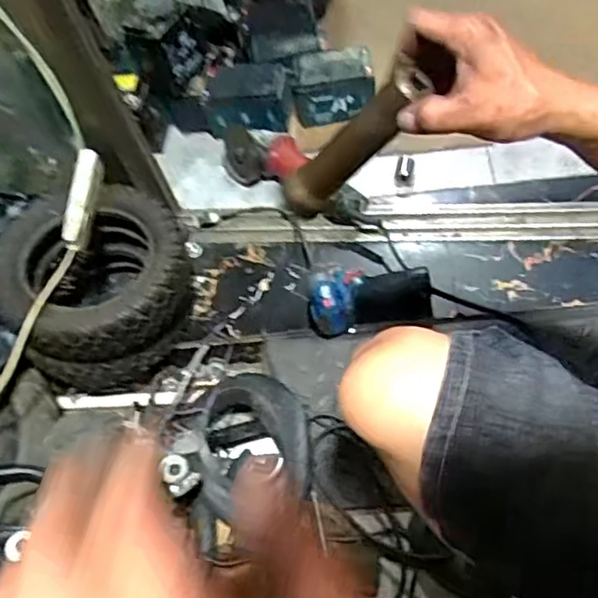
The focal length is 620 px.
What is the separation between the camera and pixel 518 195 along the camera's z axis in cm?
104.7

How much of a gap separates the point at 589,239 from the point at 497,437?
629mm

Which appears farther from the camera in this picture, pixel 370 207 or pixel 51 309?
pixel 370 207

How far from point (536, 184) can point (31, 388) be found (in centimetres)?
88.2

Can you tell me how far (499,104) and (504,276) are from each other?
571mm

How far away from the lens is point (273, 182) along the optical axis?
1130 millimetres

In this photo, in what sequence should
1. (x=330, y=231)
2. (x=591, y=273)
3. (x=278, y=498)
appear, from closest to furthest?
(x=278, y=498) → (x=591, y=273) → (x=330, y=231)

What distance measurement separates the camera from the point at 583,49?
120.8 cm

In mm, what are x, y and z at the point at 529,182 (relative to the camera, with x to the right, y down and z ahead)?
(405, -204, 1051)

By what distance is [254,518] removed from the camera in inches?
33.06

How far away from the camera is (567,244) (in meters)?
0.974

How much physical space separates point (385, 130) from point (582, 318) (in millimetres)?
583

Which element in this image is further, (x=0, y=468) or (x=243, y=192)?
(x=243, y=192)

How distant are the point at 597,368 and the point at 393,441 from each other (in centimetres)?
53.2

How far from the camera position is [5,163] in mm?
1021

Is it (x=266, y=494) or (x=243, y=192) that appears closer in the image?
(x=266, y=494)

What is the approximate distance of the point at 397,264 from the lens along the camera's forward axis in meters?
1.005

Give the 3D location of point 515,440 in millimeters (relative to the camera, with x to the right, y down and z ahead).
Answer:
(168, 110, 468)

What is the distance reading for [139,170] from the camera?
3.270 feet

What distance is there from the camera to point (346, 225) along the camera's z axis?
105.2 cm

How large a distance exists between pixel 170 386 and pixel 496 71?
75.9 cm

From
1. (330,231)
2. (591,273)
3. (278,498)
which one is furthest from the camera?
(330,231)

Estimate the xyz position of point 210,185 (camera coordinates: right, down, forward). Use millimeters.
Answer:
(-160, -210, 1182)
